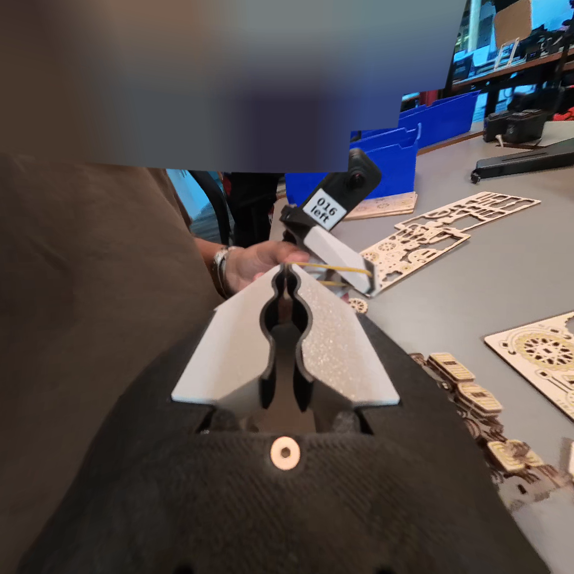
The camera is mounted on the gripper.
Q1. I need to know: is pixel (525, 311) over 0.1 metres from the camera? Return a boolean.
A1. True

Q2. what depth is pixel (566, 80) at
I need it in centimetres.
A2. 168.0

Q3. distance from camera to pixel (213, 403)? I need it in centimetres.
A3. 6.3

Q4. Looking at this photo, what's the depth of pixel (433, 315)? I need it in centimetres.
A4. 23.3

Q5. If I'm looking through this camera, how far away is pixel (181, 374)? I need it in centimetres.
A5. 7.0

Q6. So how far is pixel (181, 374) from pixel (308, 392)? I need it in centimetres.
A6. 3.8

